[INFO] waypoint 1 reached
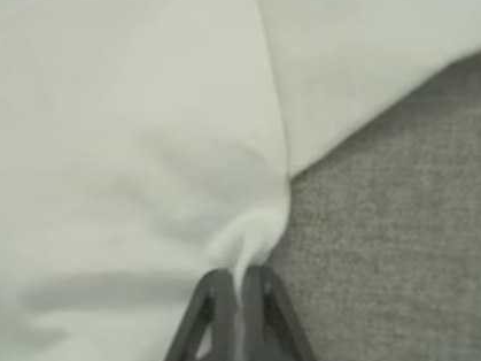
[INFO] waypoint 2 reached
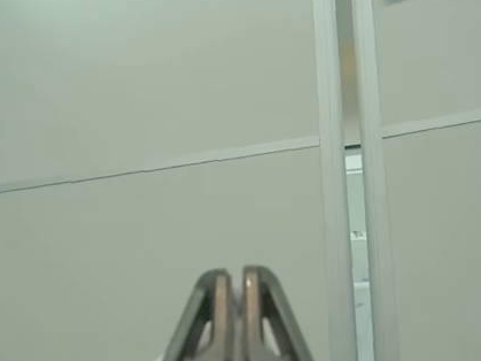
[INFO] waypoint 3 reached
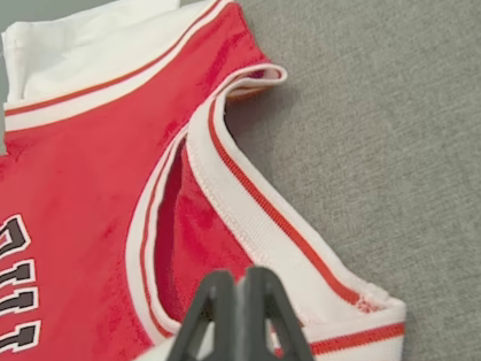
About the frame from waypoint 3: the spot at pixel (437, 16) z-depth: 0.226 m
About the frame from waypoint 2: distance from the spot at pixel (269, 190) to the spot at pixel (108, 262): 0.276 m
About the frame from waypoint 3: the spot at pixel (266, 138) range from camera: 0.234 m
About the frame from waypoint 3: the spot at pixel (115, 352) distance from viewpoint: 0.201 m
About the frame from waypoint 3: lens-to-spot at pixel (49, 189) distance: 0.286 m
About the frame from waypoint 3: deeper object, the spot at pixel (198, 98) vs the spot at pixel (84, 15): the spot at pixel (84, 15)
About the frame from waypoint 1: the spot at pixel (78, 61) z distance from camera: 0.109 m
